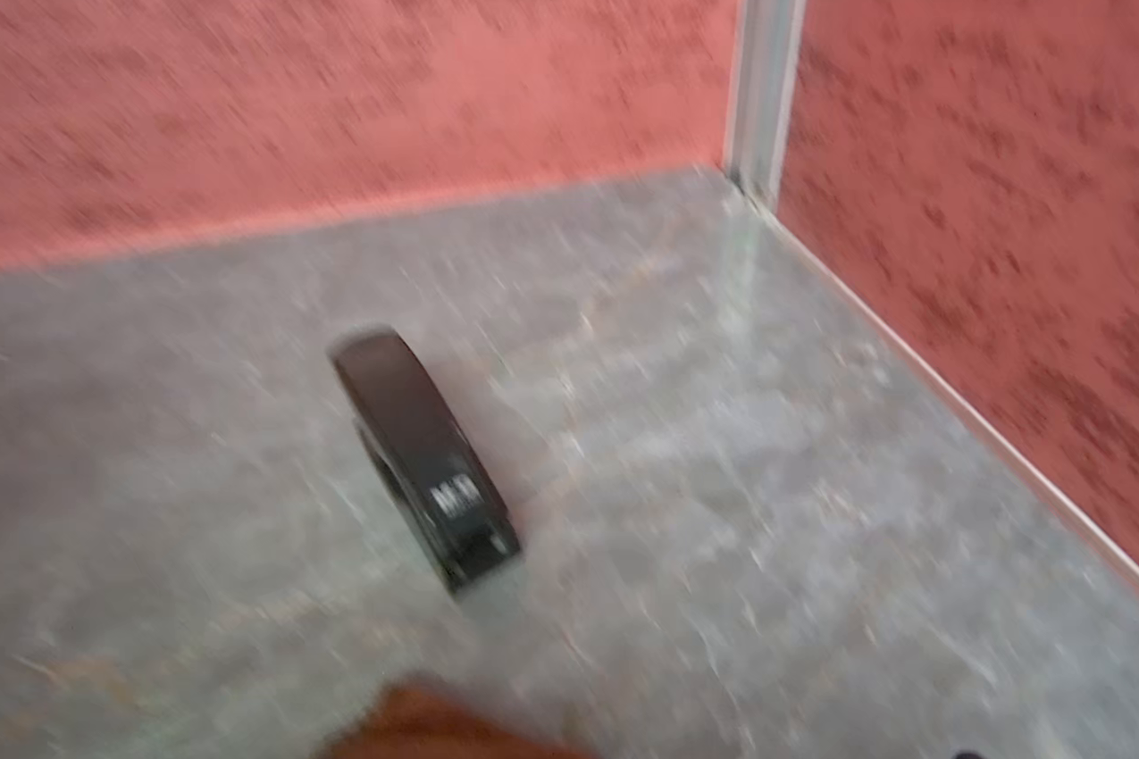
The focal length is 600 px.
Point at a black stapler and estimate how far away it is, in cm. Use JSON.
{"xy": [430, 469], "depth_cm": 21.1}
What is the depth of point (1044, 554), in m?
0.23
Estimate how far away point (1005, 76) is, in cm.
29.1
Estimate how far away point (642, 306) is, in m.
0.35
